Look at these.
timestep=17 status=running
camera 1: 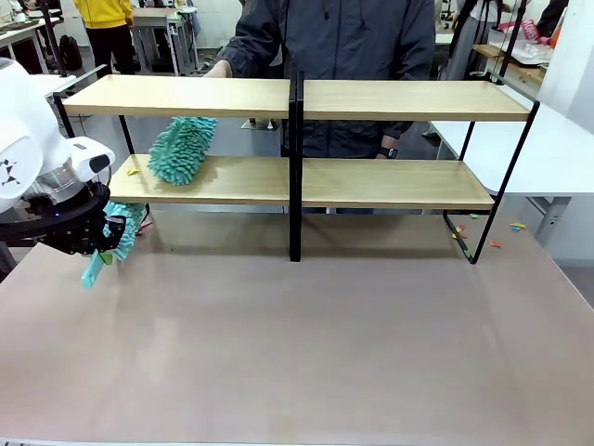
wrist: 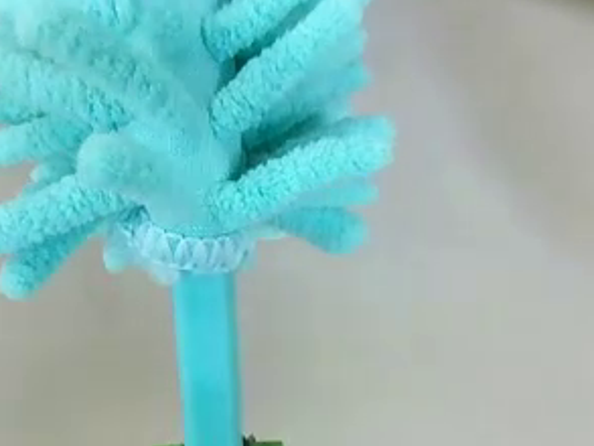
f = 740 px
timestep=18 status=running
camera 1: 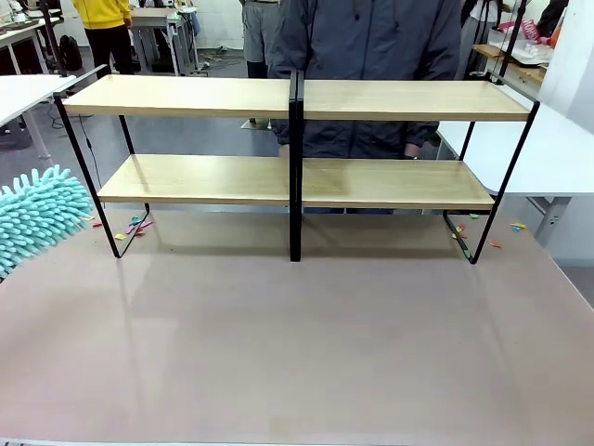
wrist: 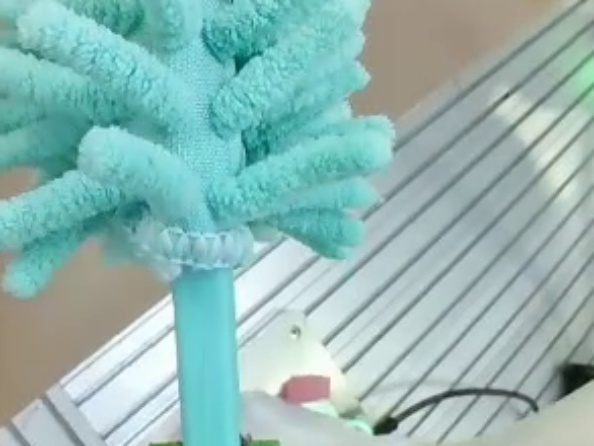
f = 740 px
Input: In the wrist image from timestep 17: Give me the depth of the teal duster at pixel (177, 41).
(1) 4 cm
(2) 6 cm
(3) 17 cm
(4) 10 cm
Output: (4) 10 cm
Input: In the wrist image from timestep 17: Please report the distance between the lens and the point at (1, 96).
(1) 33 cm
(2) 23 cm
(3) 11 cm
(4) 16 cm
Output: (3) 11 cm
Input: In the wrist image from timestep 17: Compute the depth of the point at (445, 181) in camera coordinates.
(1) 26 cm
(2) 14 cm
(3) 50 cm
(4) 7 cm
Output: (1) 26 cm
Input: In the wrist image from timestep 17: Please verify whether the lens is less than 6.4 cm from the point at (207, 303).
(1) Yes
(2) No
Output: (2) No
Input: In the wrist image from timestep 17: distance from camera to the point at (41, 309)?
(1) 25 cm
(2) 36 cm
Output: (1) 25 cm
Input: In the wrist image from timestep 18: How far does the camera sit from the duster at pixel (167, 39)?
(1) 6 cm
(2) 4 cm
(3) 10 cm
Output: (3) 10 cm
